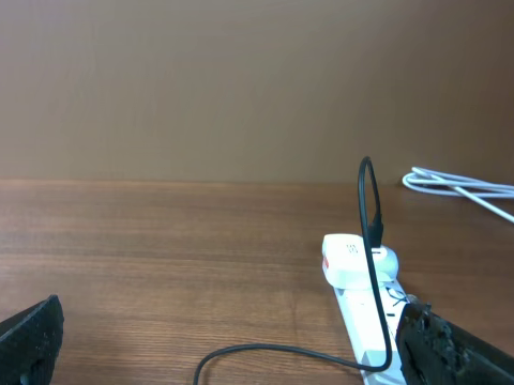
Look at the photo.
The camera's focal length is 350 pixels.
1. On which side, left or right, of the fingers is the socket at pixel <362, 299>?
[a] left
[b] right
[b]
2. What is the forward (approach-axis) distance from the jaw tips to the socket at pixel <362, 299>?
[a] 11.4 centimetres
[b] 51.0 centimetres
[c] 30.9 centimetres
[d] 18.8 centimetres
[d]
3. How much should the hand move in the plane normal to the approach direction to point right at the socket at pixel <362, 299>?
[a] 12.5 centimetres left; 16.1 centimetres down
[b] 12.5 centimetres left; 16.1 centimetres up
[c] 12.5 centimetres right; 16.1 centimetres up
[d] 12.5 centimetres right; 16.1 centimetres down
[d]
